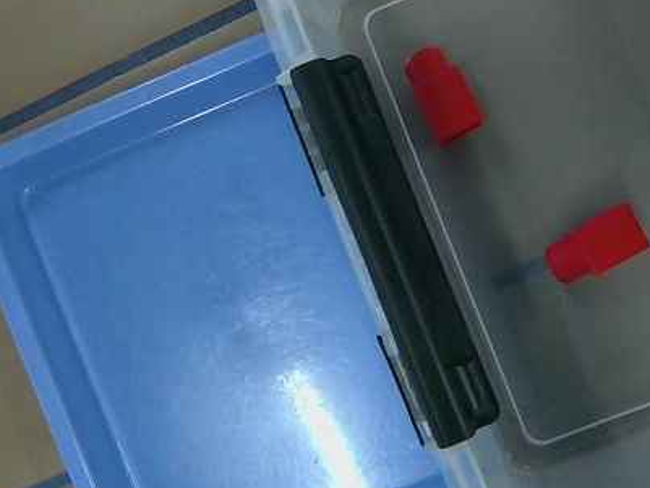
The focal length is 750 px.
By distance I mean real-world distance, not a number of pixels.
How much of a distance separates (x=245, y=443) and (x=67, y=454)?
11.6 cm

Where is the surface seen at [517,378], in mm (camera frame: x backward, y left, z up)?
(-489, -128, -89)

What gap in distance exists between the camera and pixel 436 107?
0.47 m

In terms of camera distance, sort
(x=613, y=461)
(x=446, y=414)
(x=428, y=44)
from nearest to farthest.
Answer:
(x=446, y=414)
(x=613, y=461)
(x=428, y=44)

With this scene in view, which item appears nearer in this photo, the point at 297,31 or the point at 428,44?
the point at 297,31

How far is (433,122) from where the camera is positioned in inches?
18.44

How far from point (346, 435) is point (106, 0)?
13.41 inches

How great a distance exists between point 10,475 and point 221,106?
30.0 cm

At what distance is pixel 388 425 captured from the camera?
0.50 m

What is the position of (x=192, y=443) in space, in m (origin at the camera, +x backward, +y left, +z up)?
(-0.519, 0.091, -0.137)

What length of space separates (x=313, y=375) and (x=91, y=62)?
10.42 inches

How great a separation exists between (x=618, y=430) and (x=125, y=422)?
334 mm

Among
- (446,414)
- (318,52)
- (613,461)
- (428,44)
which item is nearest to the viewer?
(446,414)

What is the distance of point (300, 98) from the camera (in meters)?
0.34

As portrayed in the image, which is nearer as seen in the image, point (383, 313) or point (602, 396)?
point (383, 313)

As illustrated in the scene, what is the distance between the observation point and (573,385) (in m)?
0.48

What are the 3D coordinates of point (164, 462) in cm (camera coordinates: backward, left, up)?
(-52.1, 11.1, -15.1)

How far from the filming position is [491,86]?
49.3 centimetres

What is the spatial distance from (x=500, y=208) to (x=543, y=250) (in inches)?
1.58

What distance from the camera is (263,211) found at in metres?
0.51

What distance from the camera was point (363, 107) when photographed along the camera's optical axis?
339 millimetres

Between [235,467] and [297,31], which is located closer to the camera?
[297,31]

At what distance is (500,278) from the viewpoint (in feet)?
1.61
